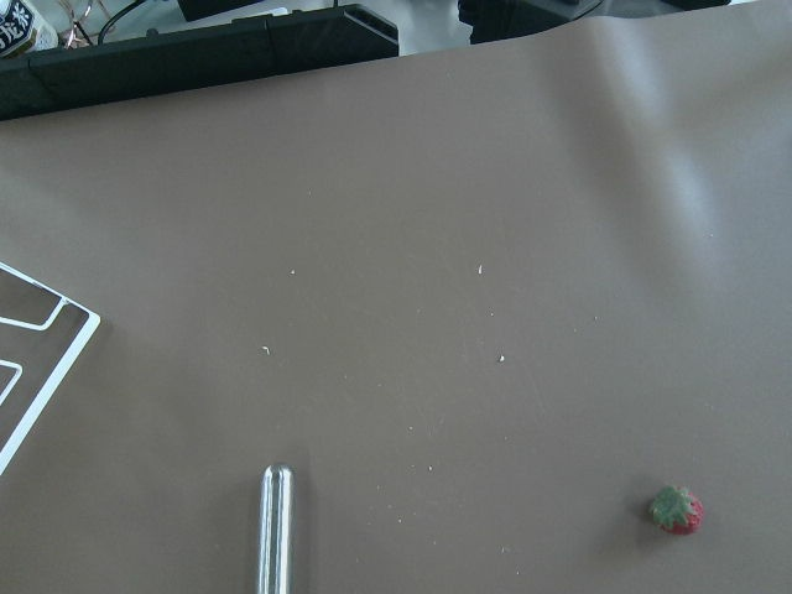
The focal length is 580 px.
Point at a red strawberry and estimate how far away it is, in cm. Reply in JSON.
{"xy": [677, 510], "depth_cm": 38.7}
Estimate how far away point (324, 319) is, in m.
0.44
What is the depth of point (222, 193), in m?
0.47
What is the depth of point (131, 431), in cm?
41.7
